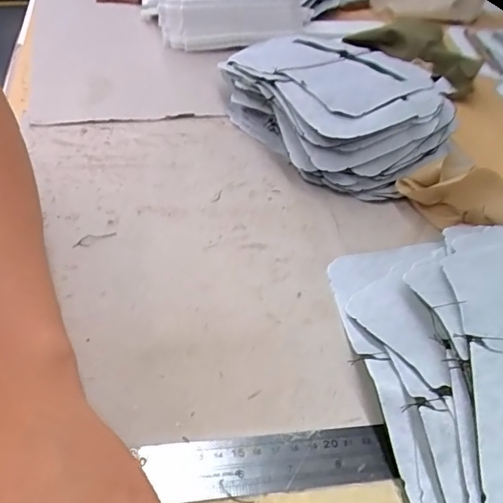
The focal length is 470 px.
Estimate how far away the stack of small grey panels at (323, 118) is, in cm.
49.2
